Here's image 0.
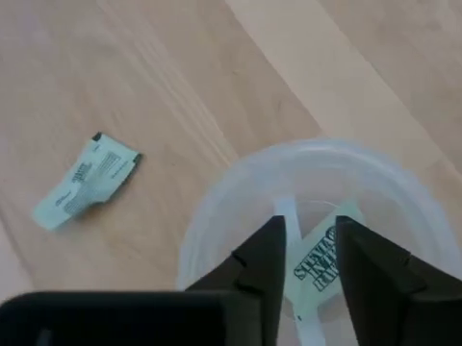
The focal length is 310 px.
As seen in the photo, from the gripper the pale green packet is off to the left.
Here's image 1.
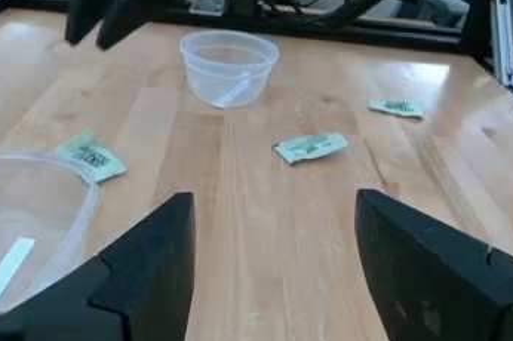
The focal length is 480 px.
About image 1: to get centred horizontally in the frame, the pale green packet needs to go right.
